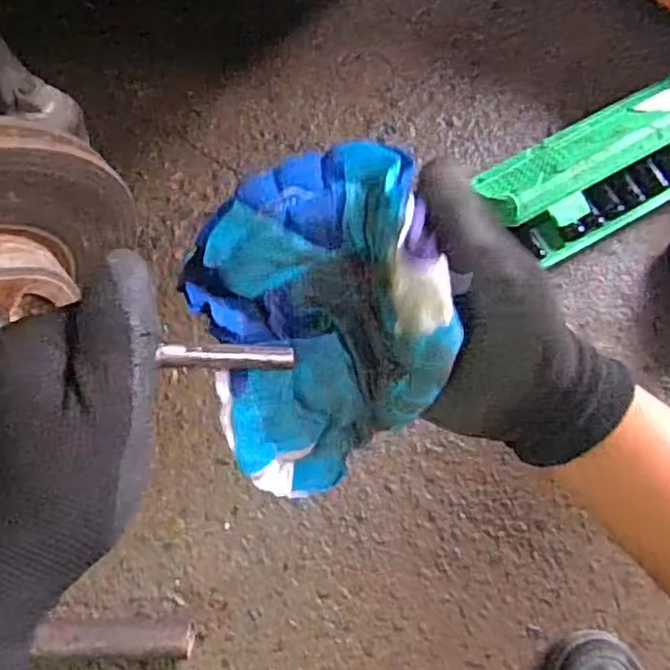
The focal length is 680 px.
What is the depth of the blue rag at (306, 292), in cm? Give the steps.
Edge pixels: (245, 180), (339, 483)
True size: about 13.2 cm
Size in pixels = sqrt((339 - 245)^2 + (483 - 180)^2) = 317 px
Distance = focal length * true size / size in pixels = 680 * 13.2 / 317 = 28.3 cm
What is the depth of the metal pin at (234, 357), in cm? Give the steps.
Edge pixels: (155, 356), (294, 359)
True size: about 5.3 cm
Size in pixels = sqrt((294 - 155)^2 + (359 - 356)^2) = 139 px
Distance = focal length * true size / size in pixels = 680 * 5.3 / 139 = 25.9 cm
